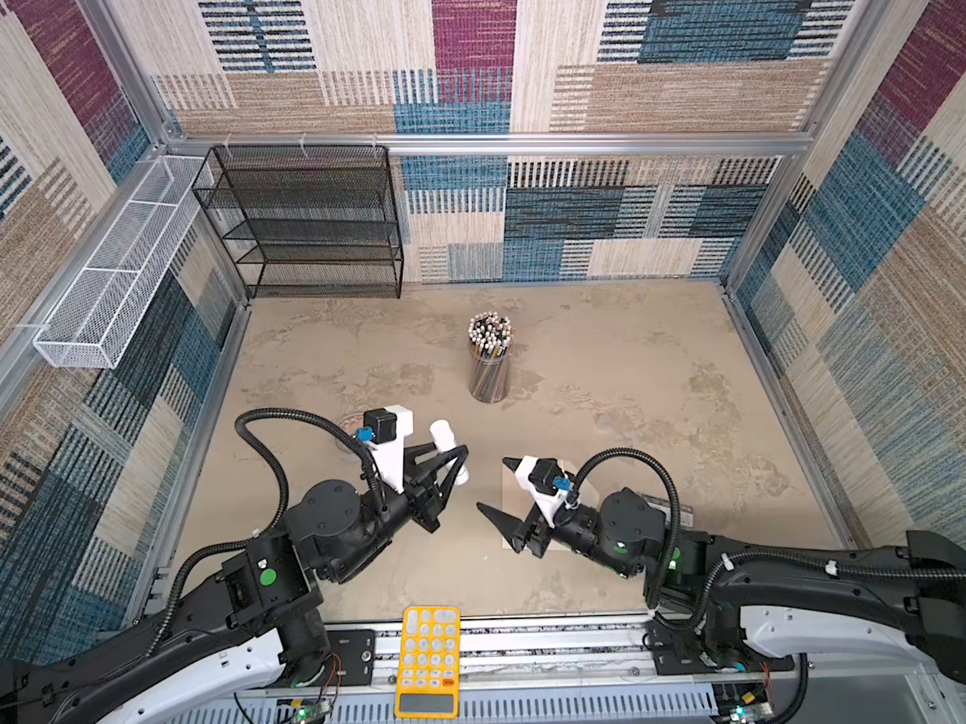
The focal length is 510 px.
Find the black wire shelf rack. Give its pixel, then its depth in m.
(290, 221), 1.111 m
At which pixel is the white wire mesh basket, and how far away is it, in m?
(89, 326), 0.713 m
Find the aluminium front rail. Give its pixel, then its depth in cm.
(513, 661), 75.1 cm
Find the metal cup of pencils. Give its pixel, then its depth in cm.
(489, 333), 89.0 cm
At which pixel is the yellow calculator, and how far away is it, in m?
(430, 636), 0.756 m
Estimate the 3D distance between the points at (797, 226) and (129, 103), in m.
1.25
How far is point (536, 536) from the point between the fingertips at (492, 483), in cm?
10.7
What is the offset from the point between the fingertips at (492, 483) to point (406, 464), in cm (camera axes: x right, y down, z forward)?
-10.5, -5.3, -10.6
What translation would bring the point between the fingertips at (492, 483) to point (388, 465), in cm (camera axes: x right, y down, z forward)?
-12.1, -6.2, -14.4
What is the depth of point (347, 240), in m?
1.16
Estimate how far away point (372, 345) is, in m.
1.13
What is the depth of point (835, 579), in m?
0.48
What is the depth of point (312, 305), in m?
1.20
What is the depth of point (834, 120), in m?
0.91
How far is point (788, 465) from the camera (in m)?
0.94
